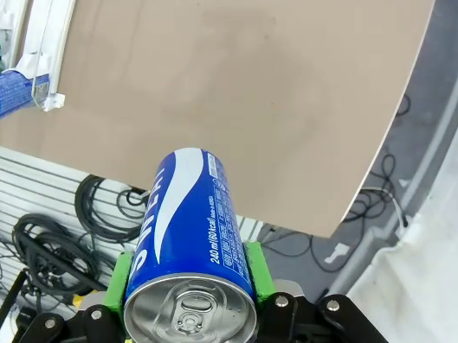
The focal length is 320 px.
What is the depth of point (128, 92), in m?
0.408
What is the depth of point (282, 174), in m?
0.465
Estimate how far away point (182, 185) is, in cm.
15.3
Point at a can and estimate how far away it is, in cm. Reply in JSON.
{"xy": [188, 303], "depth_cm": 10.5}
